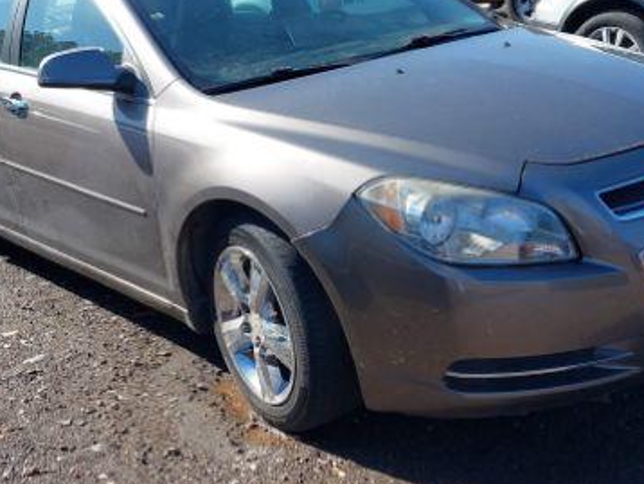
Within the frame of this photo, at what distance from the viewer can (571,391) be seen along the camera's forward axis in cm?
288

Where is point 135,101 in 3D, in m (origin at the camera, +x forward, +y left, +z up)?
(3.74, 0.70, 0.52)

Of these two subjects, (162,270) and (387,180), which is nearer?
(387,180)

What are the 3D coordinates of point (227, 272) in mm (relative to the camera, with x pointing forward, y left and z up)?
(3543, 331, -107)

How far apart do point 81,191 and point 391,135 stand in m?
1.60

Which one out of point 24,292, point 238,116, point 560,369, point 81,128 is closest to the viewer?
point 560,369

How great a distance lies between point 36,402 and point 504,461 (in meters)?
1.86

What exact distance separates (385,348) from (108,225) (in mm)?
1535

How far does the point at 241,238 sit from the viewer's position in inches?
132

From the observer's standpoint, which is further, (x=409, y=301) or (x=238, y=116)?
(x=238, y=116)

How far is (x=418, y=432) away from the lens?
11.5 ft

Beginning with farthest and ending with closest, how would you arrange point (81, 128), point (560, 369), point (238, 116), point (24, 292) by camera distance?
point (24, 292), point (81, 128), point (238, 116), point (560, 369)

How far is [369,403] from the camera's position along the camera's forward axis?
3.15 metres

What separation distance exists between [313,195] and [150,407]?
4.23ft

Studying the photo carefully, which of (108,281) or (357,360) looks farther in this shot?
(108,281)

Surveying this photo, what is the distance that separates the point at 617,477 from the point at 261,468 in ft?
3.70

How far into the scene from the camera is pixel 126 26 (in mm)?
3861

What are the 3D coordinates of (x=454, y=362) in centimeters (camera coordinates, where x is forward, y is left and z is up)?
(291, -38, -34)

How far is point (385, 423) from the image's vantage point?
357cm

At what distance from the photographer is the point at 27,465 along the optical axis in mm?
3563

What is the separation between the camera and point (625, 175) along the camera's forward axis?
2.87 metres

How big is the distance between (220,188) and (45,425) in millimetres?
1217

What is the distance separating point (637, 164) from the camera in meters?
2.91
